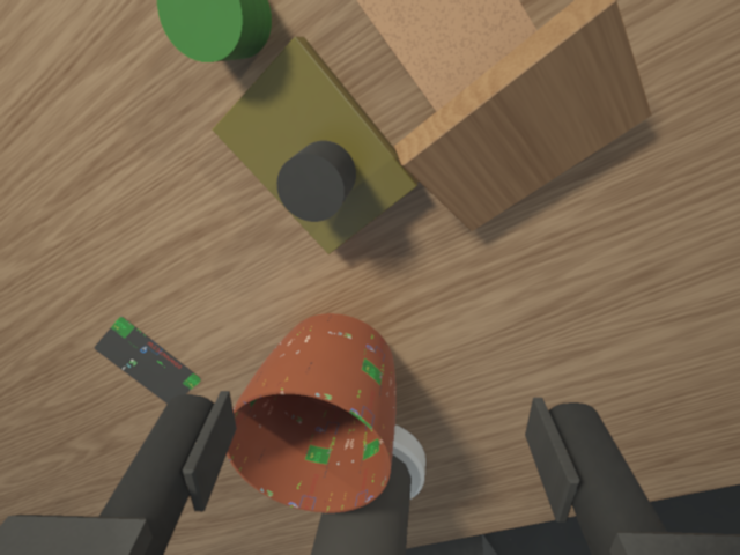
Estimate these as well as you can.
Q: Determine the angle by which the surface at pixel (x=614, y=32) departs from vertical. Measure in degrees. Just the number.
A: 59
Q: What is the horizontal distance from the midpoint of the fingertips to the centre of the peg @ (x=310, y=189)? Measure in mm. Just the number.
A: 58
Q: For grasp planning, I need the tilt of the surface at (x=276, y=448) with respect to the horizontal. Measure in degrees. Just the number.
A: 87
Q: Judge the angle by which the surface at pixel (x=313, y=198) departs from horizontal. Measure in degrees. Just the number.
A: 0
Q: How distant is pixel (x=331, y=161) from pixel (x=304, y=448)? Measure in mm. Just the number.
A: 220
